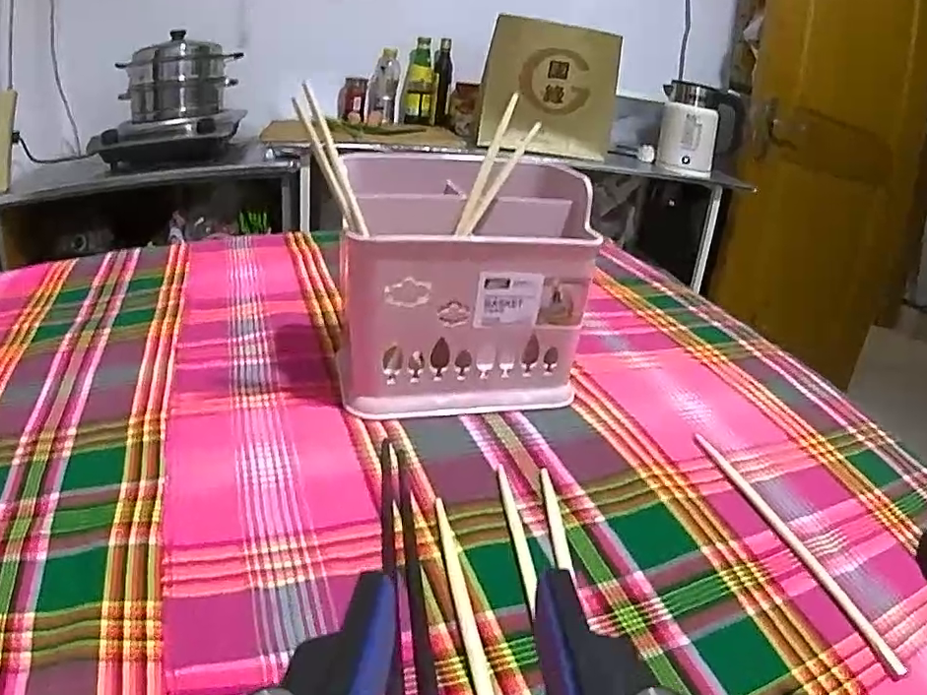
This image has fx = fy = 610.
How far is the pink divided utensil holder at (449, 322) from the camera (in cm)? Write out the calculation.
True size ≈ 14.2 cm
Edge pixels: (340, 285), (589, 287)
Size in pixels = √((589 − 340)² + (287 − 285)²) = 249 px
Distance = focal length × true size / size in pixels = 610 × 14.2 / 249 = 34.8 cm
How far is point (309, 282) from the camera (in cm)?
52.3
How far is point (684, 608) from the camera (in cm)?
25.1
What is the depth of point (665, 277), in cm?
63.0
